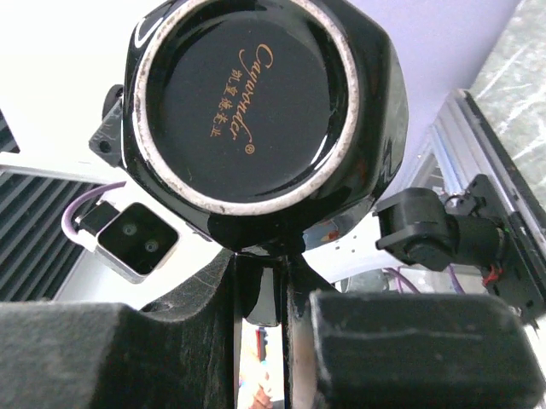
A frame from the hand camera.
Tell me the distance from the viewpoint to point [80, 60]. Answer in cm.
I'd say 60.2 centimeters.
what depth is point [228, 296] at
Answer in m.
About 0.079 meters.
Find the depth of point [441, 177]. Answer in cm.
It's roughly 64.5 centimeters from the lens.
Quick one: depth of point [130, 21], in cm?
About 54.4 centimeters.
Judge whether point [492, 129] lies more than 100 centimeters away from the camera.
no
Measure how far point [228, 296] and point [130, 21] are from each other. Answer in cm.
Estimated: 61.0 centimeters.
